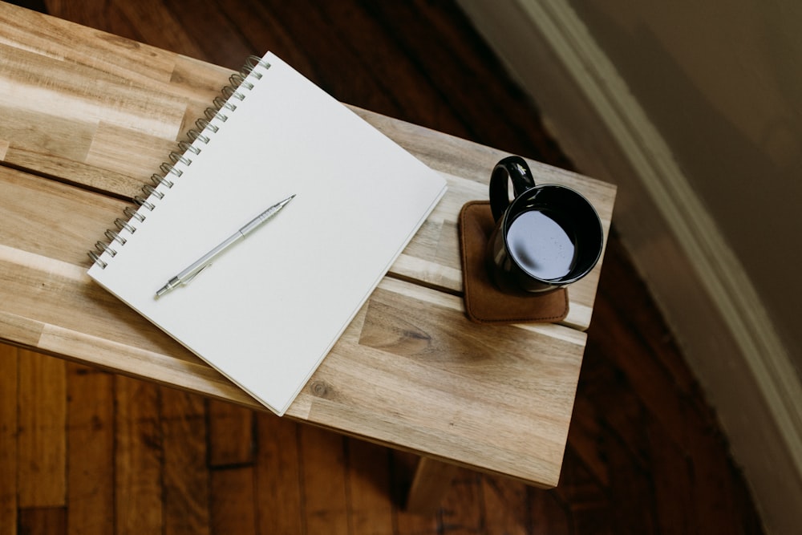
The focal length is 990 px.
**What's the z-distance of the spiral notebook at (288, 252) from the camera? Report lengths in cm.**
84.7cm

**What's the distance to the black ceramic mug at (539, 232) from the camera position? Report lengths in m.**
0.830m

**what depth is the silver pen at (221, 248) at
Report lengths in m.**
0.832m

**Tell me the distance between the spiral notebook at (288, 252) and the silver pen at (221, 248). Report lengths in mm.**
56mm

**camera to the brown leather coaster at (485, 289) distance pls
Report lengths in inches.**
34.3in

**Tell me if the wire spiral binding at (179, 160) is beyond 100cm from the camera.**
no

